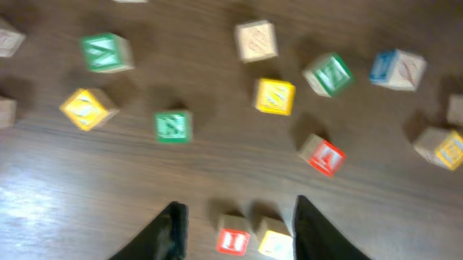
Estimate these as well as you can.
From the lens, the yellow block at (275, 91) is about 0.23 metres away.
From the lens, the wooden letter block at (323, 156) is about 0.25 metres away.
The width across the yellow block at (275, 91) works out to 0.04 metres.
The real-world width of the wooden letter block at (323, 156) is close to 0.03 metres.
Based on the photo, the length of the wooden letter block at (323, 156) is estimated at 0.04 metres.
